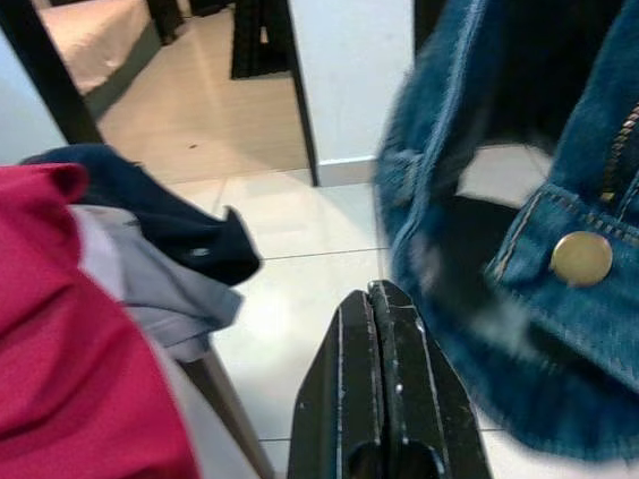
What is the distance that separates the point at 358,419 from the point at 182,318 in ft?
1.066

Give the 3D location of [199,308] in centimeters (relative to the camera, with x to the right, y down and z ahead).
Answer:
(-9.8, 5.6, 37.6)

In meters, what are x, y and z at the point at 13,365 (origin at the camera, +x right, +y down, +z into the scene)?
(-0.152, 0.063, 0.231)

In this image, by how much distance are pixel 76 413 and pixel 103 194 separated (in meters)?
0.211

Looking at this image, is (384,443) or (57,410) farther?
(57,410)

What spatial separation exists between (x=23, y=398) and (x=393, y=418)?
22.9 cm

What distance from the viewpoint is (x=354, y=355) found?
7.8cm

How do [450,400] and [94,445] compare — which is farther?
[94,445]

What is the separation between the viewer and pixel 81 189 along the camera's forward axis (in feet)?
1.069

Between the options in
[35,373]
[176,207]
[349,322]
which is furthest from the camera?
[176,207]

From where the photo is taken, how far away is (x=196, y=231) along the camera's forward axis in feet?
1.293

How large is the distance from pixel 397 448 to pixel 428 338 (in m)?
0.023

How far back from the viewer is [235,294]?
0.399m

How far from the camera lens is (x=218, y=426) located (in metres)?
0.443

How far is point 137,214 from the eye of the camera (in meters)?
0.373

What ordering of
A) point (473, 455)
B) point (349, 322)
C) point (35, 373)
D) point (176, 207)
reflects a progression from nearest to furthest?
point (473, 455) → point (349, 322) → point (35, 373) → point (176, 207)

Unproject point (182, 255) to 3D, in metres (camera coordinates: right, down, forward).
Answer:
(-0.113, 0.013, 0.381)

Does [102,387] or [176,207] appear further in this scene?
[176,207]

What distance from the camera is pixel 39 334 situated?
237 mm

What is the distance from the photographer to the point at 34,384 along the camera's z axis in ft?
0.753

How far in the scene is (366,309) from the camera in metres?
0.091

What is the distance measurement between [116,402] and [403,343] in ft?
0.741

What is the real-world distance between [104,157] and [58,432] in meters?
0.252
